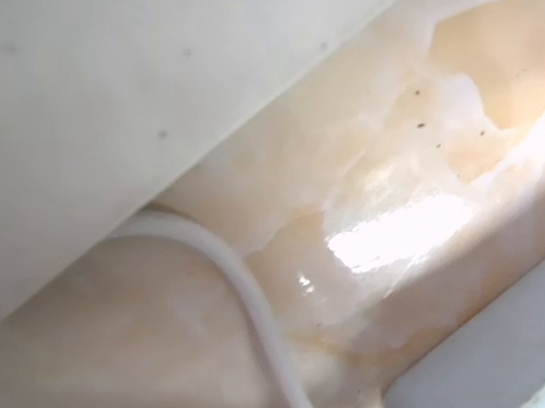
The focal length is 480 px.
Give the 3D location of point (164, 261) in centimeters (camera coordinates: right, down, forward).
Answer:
(-1.5, 0.9, 8.1)

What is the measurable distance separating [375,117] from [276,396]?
52 mm

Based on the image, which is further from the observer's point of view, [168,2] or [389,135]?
[389,135]

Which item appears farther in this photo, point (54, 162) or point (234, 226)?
point (234, 226)

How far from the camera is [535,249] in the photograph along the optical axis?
99 millimetres

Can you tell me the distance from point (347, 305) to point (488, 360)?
0.100ft

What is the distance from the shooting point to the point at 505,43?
8.4 centimetres

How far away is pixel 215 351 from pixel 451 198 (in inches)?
2.00

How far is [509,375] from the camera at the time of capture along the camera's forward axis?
3.23 inches

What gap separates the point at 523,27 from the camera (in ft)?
0.274

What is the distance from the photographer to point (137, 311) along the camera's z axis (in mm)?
83

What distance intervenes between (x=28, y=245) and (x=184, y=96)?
23 millimetres

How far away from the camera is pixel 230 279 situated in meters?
0.084

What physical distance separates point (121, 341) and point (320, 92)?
0.048 m

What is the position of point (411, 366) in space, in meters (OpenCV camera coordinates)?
(0.030, 0.033, 0.099)

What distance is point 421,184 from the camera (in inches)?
3.45

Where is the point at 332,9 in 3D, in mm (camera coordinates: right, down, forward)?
(8, -23, 62)

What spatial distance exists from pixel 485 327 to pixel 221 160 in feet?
0.202

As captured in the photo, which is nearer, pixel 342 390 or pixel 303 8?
pixel 303 8

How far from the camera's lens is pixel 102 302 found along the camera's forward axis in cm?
8.1

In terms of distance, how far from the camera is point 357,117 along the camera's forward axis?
8.1cm
